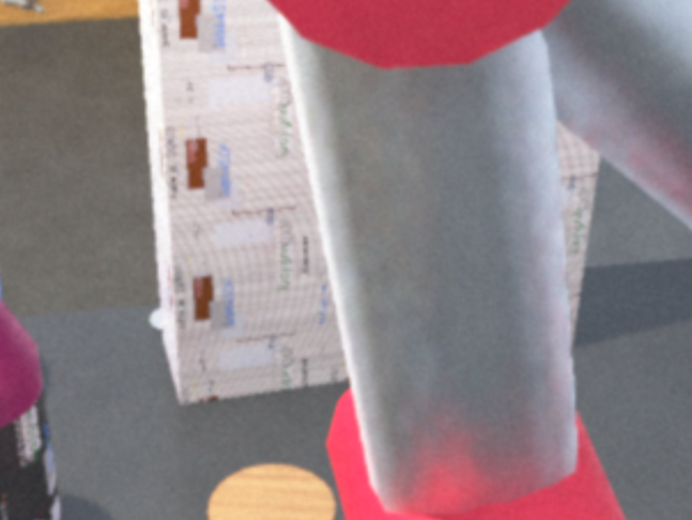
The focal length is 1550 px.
Seen from the camera, pixel (217, 284) lies at a depth of 71.8 centimeters.
Weighing pixel (171, 210) against pixel (12, 155) for camera distance, the nearer is pixel (171, 210).
Of pixel (562, 295) and pixel (132, 233), the camera is farther from pixel (132, 233).
